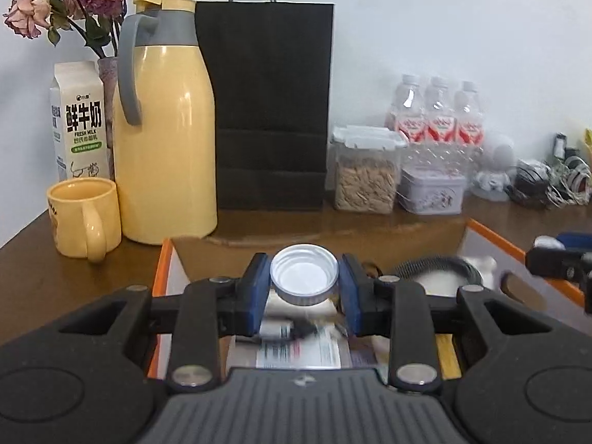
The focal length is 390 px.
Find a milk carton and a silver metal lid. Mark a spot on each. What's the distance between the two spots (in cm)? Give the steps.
Milk carton: pixel (77, 118), depth ≈ 48.7 cm
Silver metal lid: pixel (305, 280), depth ≈ 13.3 cm
Offset across the image ≈ 35.1 cm
Depth offset = 48.7 − 13.3 = 35.4 cm
Straight-line distance = √(offset across the image² + depth offset²) = √(35.1² + 35.4²) = 49.9 cm
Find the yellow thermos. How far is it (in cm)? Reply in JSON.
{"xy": [164, 134], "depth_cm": 43.4}
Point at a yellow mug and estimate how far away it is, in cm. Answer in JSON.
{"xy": [85, 219], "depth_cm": 37.4}
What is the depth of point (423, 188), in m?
0.613
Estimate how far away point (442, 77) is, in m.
0.703
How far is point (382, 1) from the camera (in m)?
0.656
